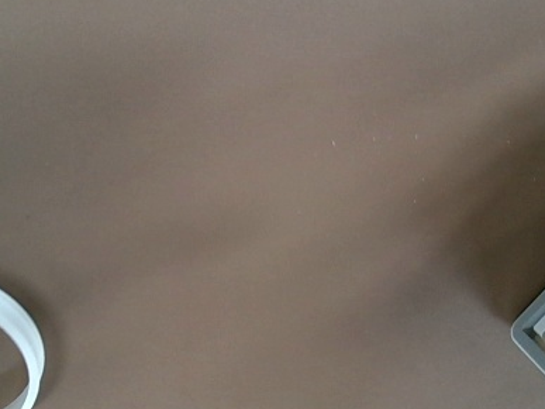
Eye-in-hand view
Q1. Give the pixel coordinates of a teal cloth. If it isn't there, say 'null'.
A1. null

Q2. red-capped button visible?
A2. No

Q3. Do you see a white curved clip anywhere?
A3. Yes

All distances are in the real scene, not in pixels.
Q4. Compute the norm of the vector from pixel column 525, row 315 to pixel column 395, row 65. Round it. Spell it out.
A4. Twenty-seven centimetres

